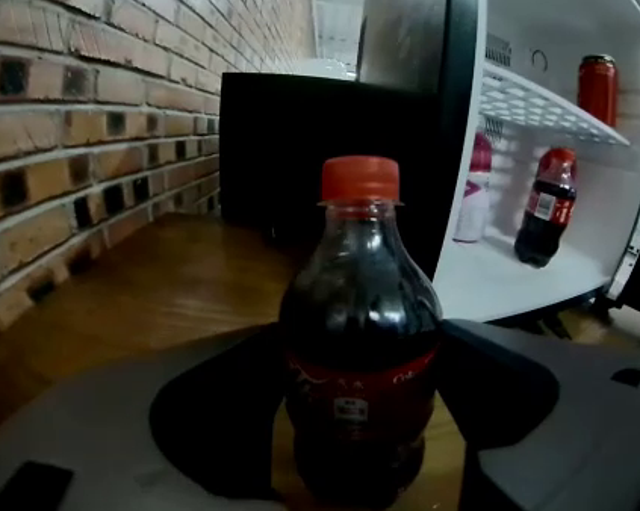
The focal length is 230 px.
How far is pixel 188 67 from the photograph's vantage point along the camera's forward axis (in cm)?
39.0

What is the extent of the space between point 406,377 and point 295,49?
213.8 centimetres

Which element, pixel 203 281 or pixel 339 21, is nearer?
pixel 203 281

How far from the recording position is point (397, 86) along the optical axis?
0.499ft

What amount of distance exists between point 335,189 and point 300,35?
226.1 centimetres

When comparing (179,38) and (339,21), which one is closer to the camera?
(179,38)

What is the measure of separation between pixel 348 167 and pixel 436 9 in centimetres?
12.4

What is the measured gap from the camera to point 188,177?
0.53 m

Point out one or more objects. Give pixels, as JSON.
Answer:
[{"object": "wire shelf", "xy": [531, 105]}]

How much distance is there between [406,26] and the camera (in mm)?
118

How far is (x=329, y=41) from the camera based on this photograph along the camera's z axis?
244.8cm

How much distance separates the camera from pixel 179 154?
0.47m

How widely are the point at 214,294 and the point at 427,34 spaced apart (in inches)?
12.85

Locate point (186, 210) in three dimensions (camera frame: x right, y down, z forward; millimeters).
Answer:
(-348, -104, 555)

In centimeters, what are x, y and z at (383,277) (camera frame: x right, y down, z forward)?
(2.4, 0.9, 8.7)

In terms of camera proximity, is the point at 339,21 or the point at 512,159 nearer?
the point at 512,159

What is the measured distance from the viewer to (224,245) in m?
0.38

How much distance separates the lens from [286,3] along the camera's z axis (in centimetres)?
84.1
